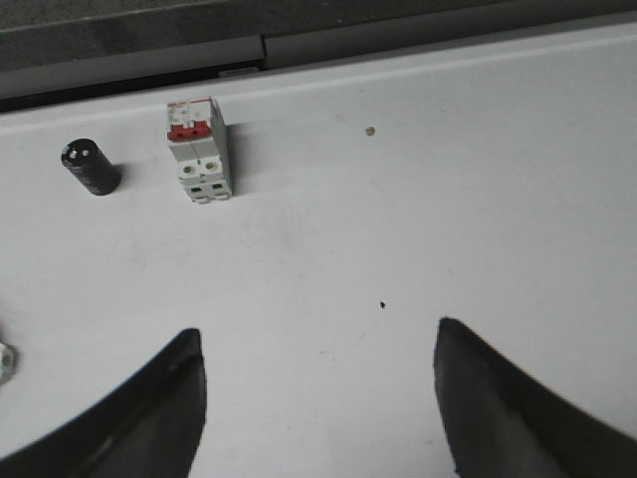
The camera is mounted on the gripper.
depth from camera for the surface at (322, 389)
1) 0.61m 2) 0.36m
2
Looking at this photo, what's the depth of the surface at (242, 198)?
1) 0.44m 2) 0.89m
1
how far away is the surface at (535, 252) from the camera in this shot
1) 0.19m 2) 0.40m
2
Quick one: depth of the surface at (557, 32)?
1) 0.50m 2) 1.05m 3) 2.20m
1
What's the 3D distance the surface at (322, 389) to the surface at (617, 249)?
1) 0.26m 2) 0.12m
1
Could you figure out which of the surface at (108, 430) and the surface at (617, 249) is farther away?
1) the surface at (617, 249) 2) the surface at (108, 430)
1
